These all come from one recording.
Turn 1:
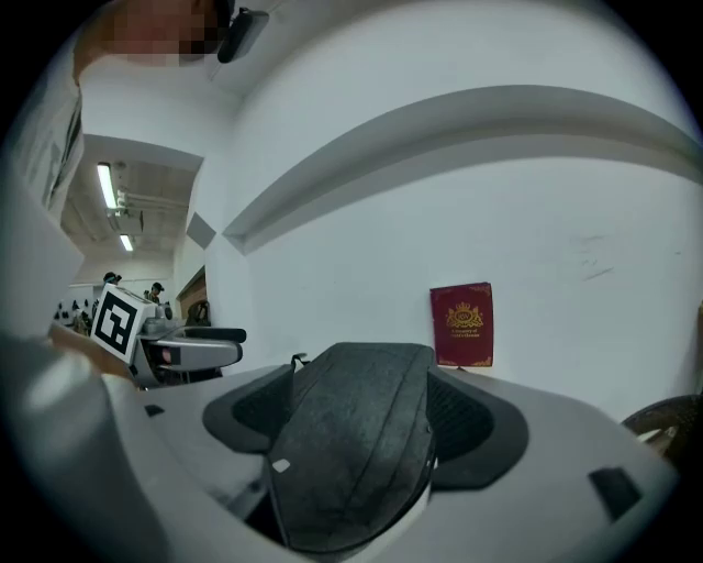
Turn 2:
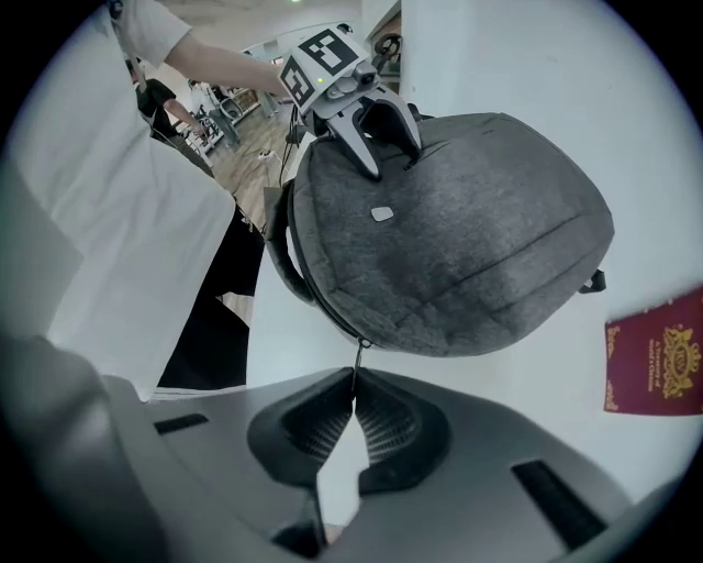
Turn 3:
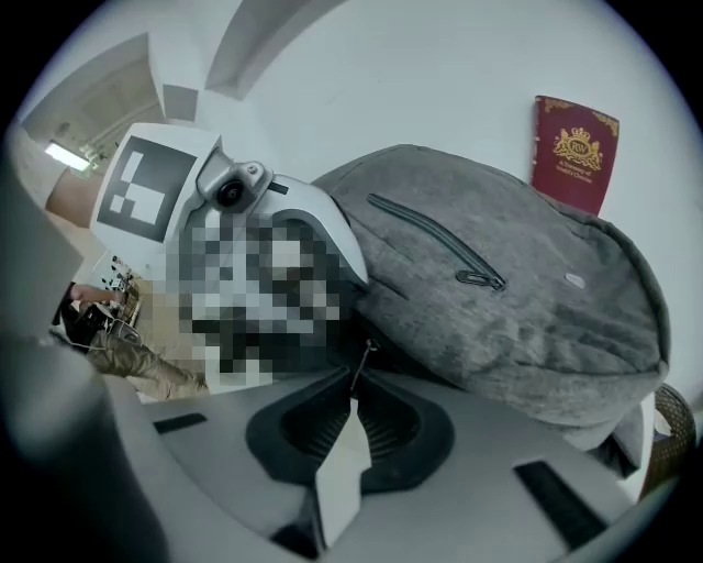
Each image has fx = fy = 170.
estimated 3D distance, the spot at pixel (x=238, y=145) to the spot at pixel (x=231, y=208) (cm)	105.0
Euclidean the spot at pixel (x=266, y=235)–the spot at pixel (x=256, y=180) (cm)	3.8
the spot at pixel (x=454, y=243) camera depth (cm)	12.9
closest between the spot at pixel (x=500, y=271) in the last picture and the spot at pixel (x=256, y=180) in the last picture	spot at pixel (x=256, y=180) in the last picture
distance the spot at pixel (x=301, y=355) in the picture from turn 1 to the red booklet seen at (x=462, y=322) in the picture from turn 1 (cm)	61.4
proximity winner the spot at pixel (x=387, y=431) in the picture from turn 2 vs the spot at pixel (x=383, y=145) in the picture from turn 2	spot at pixel (x=387, y=431) in the picture from turn 2
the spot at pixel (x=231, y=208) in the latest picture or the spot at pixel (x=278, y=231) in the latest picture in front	spot at pixel (x=231, y=208) in the latest picture
